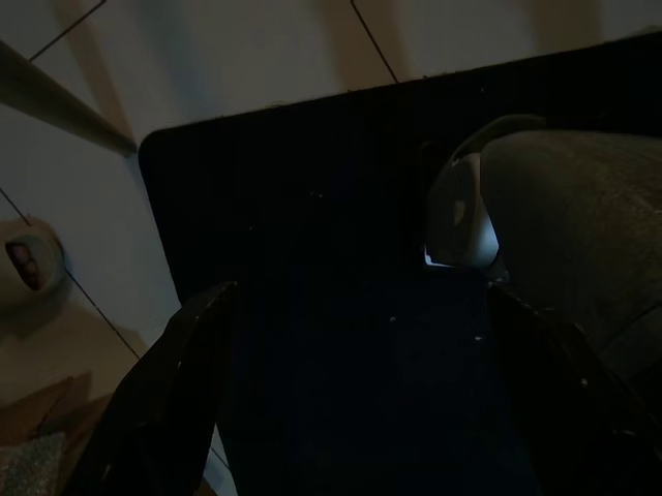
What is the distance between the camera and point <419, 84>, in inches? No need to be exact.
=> 24
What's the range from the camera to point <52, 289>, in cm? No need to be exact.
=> 68
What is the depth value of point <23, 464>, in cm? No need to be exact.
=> 50
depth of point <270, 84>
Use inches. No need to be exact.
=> 24
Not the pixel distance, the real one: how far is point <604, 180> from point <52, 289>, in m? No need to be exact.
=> 0.78
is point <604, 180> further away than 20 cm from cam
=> No
